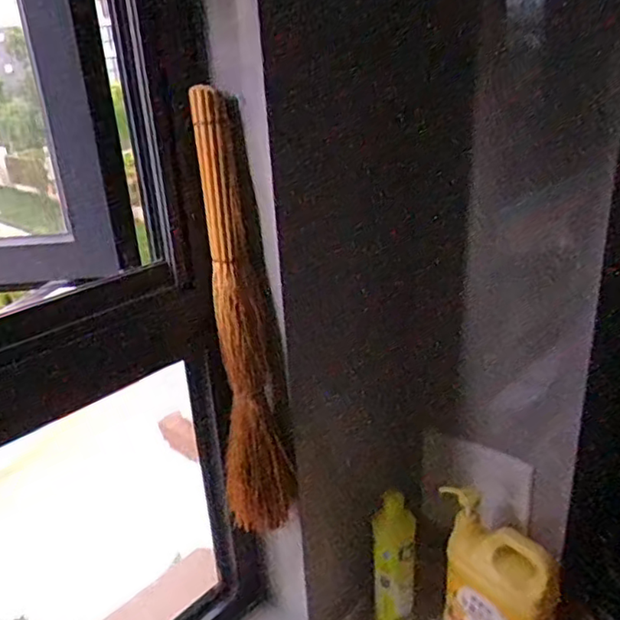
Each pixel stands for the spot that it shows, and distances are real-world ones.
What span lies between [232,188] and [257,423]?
0.261m

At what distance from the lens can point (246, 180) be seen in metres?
0.620

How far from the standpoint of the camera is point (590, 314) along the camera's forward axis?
2.093 ft

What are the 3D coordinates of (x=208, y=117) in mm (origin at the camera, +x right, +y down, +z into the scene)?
(-99, -188, 597)

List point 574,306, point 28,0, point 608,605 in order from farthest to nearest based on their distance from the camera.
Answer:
point 608,605 > point 574,306 > point 28,0

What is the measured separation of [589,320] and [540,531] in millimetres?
380

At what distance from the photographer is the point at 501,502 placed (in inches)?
35.09

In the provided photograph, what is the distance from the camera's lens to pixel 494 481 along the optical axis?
88.8 centimetres

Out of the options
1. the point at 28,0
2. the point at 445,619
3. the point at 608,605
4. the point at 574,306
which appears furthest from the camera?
the point at 445,619

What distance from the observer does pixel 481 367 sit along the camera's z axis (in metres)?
0.828

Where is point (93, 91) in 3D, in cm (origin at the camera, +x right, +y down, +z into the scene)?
(-21.6, -21.8, 61.0)

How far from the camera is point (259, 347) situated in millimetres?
673

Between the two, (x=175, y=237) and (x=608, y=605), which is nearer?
(x=175, y=237)

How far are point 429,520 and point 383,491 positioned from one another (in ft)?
0.233

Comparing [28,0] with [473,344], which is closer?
[28,0]

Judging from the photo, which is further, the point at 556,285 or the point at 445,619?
the point at 445,619

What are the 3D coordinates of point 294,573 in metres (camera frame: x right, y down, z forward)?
(-0.021, 0.351, 0.813)

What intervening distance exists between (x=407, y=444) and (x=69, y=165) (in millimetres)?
544

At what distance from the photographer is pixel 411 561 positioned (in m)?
0.845

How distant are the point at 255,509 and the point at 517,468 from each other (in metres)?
0.380

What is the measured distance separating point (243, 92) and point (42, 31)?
0.641 ft

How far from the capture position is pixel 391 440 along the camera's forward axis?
84.2 cm

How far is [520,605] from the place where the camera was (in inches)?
30.14
